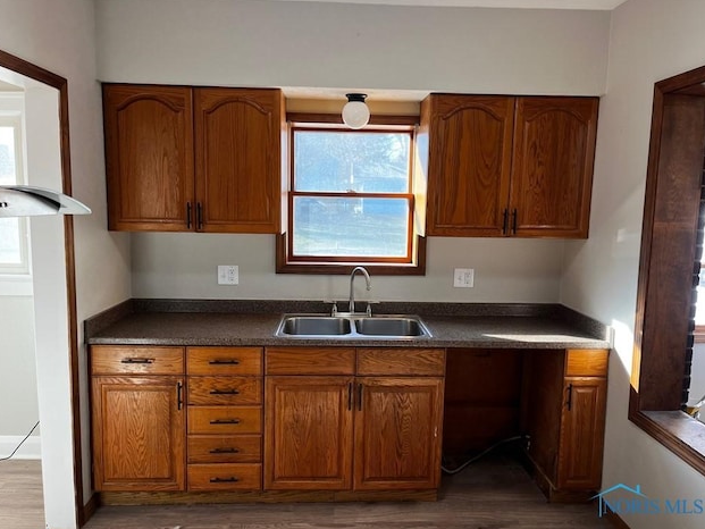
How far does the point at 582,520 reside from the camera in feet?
7.76

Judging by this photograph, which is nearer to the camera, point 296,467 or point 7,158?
point 296,467

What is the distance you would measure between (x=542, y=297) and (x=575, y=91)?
4.04 ft

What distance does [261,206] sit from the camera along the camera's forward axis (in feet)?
8.25

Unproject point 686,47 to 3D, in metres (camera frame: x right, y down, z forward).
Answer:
(1.38, -0.90, 1.92)

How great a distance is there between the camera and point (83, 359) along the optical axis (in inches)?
89.2

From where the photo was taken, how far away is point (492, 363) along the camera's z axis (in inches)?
117

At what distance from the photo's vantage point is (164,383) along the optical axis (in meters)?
2.33

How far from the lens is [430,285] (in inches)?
115

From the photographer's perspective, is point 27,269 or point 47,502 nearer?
point 47,502

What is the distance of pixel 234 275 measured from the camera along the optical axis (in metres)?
2.86

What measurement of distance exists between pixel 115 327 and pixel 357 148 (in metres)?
1.72

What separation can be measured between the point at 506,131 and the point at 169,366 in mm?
2142

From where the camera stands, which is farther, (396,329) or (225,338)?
(396,329)

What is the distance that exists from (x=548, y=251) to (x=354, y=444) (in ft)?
5.46

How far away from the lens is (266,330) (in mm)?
2453

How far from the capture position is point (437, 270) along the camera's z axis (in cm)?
292

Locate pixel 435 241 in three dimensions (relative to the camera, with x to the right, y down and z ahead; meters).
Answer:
(0.52, -0.15, 2.90)

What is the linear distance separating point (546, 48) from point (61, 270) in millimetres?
2639

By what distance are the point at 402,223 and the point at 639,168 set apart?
1.31m

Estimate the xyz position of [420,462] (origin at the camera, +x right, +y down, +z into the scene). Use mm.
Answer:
(356, 1036, 2429)
